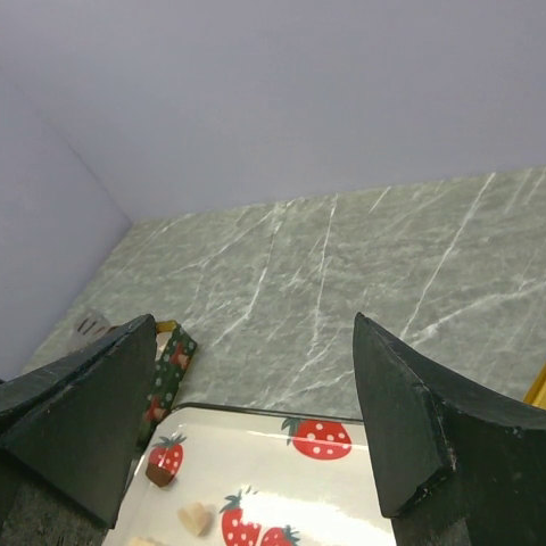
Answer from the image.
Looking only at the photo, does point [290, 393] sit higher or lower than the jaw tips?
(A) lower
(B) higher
(A)

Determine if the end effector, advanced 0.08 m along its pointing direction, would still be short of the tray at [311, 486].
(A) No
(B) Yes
(A)

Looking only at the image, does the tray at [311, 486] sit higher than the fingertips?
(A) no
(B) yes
(A)

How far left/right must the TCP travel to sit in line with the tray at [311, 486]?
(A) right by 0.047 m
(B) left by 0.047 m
(A)

